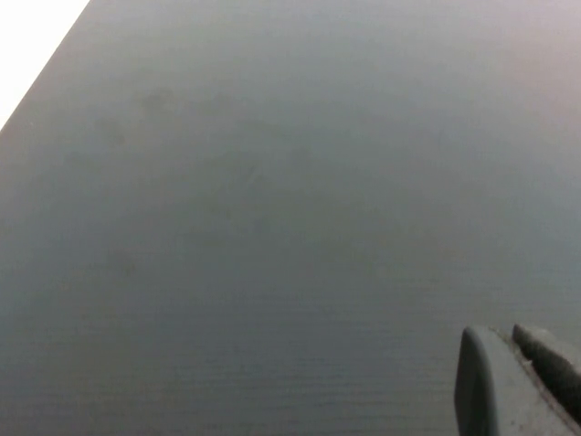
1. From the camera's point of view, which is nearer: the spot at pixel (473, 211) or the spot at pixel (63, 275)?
spot at pixel (63, 275)
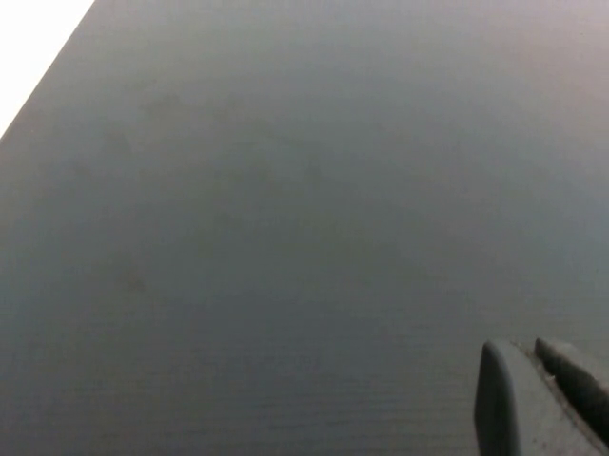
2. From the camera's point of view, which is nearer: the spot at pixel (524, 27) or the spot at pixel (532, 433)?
spot at pixel (532, 433)
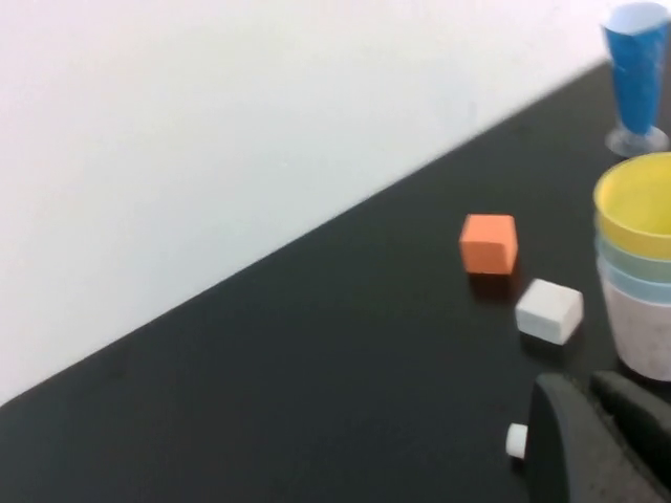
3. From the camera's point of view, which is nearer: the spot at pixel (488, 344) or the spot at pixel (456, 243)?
spot at pixel (488, 344)
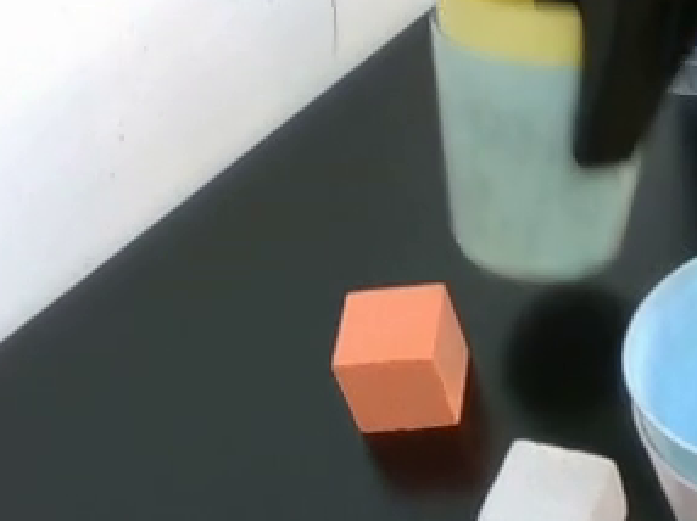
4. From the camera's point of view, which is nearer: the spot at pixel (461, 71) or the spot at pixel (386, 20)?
spot at pixel (461, 71)
